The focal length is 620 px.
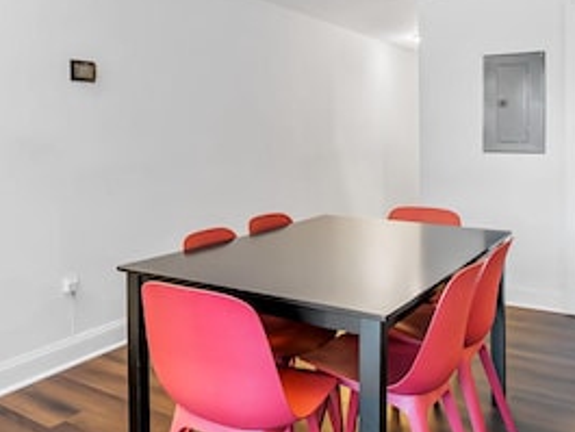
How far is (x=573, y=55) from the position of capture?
4328mm

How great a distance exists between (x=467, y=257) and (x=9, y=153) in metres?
2.12

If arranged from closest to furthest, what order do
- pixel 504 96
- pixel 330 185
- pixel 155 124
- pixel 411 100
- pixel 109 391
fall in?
pixel 109 391 → pixel 155 124 → pixel 504 96 → pixel 330 185 → pixel 411 100

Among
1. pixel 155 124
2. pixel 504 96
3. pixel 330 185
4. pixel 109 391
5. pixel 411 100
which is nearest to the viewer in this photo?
pixel 109 391

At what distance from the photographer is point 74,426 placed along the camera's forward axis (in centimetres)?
260

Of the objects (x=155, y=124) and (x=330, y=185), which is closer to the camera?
(x=155, y=124)

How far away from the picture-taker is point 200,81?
166 inches

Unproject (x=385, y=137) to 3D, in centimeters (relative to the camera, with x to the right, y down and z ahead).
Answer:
(106, -90, 717)

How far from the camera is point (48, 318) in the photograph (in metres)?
3.14

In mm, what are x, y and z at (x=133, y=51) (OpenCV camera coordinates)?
(-945, -1002, 3603)

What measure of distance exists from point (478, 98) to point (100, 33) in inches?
109

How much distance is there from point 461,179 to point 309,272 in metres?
3.11

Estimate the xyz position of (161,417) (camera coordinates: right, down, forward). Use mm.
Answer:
(-568, 884, 2707)

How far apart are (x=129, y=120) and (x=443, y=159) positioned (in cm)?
248

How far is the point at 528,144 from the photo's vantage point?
458 centimetres

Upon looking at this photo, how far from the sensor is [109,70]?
135 inches

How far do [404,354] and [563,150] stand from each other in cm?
287

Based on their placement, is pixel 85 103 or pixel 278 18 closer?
pixel 85 103

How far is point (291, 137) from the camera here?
539 centimetres

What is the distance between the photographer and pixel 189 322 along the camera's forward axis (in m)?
1.57

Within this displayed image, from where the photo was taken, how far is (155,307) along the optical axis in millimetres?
1648

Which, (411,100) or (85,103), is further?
(411,100)

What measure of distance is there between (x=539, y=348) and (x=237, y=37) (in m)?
2.87
